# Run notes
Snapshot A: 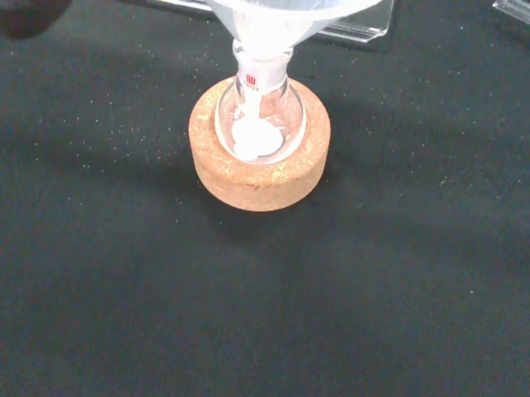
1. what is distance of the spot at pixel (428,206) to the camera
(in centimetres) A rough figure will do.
29
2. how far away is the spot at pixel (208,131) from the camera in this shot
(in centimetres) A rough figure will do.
27
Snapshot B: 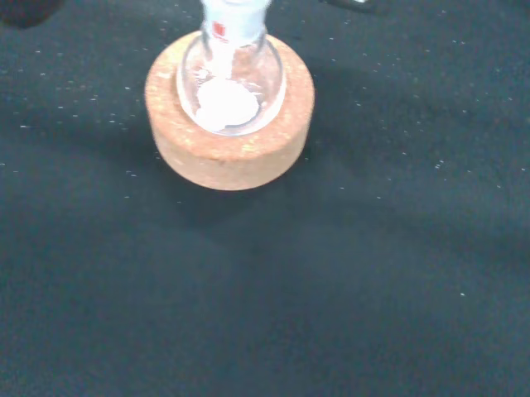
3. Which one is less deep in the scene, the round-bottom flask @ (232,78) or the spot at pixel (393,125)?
round-bottom flask @ (232,78)
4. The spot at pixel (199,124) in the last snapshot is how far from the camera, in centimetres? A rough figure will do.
22
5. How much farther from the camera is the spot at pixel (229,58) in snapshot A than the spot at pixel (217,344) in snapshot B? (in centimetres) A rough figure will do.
13
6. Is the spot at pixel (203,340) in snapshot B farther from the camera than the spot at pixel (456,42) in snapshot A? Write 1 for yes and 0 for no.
0
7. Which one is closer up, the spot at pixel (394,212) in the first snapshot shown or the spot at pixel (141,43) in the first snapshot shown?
spot at pixel (394,212) in the first snapshot shown
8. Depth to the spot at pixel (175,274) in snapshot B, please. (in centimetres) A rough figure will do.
23
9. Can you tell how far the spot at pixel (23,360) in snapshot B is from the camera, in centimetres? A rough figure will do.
21
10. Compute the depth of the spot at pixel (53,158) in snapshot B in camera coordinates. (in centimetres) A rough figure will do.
25
